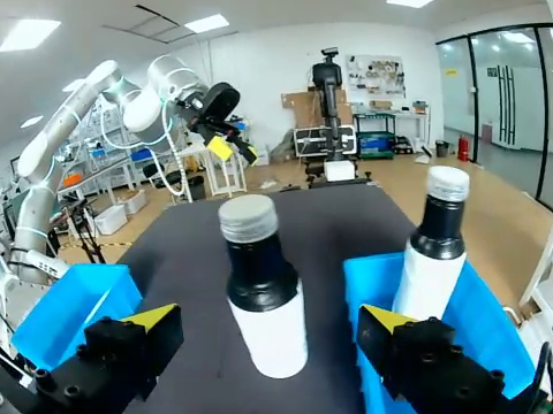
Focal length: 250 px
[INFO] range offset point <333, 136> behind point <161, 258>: 1.98 metres.
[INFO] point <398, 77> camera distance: 3.74 metres.
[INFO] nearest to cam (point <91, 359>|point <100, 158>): Point <91, 359>.
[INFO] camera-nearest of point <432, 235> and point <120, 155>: Point <432, 235>.
